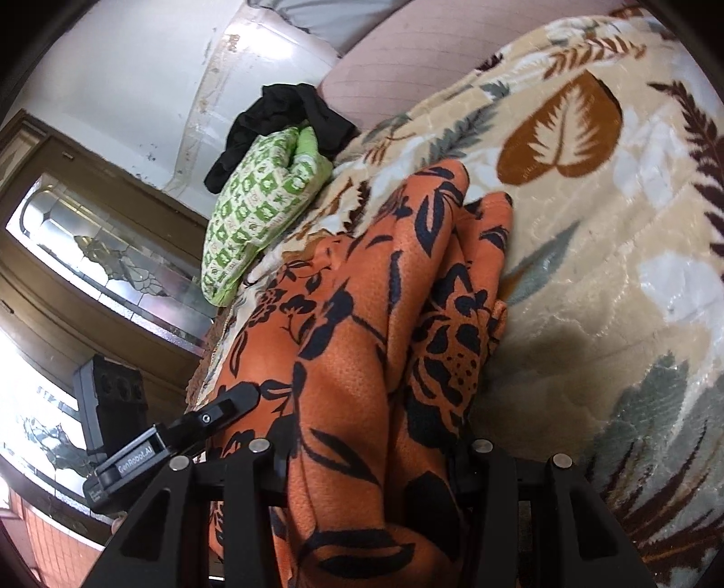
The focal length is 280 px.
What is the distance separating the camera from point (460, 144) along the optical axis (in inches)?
9.41

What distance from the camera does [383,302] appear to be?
0.280 feet

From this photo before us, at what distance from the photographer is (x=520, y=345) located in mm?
120

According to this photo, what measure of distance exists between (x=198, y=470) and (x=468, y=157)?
298 mm

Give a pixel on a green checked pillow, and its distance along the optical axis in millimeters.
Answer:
(254, 204), 495 millimeters

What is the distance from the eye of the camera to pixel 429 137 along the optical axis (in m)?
0.29

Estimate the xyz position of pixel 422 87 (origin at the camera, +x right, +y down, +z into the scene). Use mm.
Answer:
(93, -387, 339)

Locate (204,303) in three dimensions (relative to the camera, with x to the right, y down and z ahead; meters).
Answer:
(-0.739, -0.070, 1.104)

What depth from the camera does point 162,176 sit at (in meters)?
0.96

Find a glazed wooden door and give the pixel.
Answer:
(91,253)

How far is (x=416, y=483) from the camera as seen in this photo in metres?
0.07

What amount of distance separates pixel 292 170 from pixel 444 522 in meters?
0.56

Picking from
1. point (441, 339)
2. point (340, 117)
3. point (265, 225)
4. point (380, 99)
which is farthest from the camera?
point (265, 225)

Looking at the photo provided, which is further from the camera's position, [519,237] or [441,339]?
[519,237]

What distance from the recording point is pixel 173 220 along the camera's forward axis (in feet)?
3.38

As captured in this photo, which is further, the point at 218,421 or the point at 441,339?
the point at 218,421

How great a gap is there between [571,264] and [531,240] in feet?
0.11

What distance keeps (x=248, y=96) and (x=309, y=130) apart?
411 mm

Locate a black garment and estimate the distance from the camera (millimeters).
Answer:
(290, 118), 498 millimeters

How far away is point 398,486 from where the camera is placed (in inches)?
2.76
